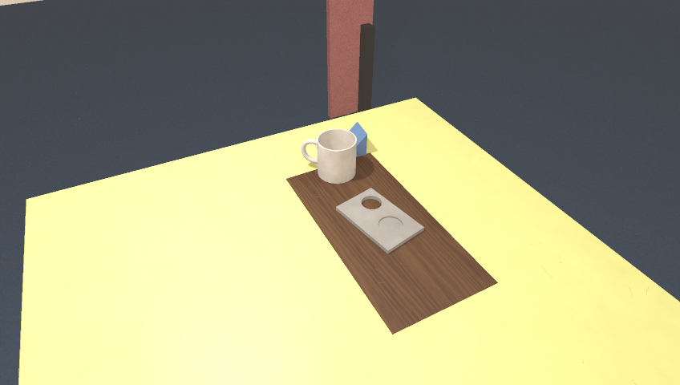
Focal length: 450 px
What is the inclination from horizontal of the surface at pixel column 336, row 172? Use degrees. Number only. 90
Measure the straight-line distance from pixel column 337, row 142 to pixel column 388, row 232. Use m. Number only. 0.242
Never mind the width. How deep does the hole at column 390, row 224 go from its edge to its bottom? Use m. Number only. 0.004
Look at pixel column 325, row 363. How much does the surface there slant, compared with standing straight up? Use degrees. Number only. 90
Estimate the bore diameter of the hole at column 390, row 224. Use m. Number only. 0.045
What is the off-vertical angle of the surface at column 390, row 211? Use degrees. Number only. 90
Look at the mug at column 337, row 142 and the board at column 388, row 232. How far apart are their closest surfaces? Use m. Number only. 0.052
